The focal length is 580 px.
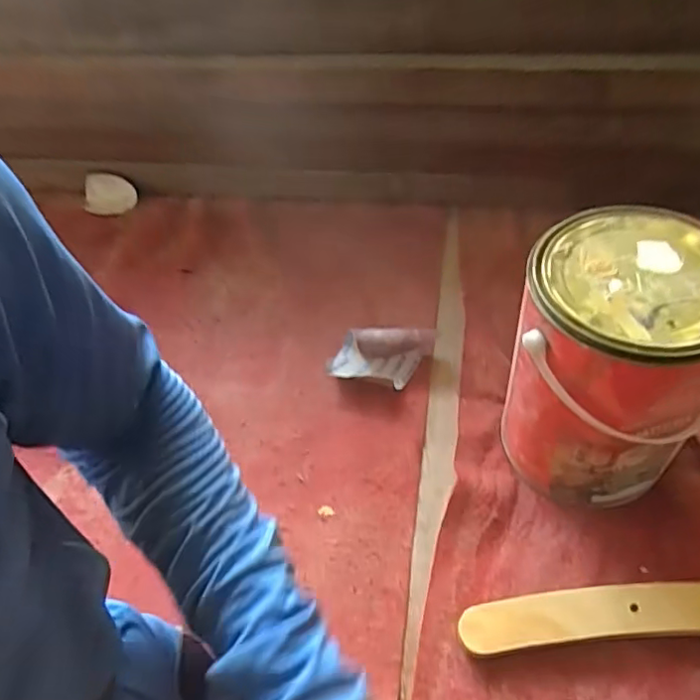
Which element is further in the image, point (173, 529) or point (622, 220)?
point (622, 220)

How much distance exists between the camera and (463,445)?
2.111 feet

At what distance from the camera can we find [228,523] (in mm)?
365

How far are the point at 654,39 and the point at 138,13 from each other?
648 mm

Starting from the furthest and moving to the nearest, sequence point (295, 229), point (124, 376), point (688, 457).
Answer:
point (295, 229)
point (688, 457)
point (124, 376)

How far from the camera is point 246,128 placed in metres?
0.844

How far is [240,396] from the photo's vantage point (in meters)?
0.726

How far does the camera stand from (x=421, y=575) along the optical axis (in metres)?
0.571

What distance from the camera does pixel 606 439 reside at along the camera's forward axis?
48.6cm

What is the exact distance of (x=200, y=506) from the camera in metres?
0.364

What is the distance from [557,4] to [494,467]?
1.863 feet

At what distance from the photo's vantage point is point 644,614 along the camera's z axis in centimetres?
49.4

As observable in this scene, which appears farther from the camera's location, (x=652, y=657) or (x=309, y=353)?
(x=309, y=353)

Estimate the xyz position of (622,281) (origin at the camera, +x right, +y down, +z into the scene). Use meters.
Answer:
(0.221, -0.056, 0.464)

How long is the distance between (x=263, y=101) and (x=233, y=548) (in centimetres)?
64.7

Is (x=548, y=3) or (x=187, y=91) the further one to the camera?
(x=187, y=91)

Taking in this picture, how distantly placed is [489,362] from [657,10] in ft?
1.550

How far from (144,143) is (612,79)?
2.284ft

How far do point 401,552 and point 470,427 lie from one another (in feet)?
0.539

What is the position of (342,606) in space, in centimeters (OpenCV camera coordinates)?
(-0.7, 24.4, 55.6)

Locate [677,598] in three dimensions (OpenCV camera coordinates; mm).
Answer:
(288, 218, 496)

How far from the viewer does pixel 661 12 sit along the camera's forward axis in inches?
27.27

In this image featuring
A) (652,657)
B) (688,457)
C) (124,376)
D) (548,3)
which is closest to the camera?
(124,376)
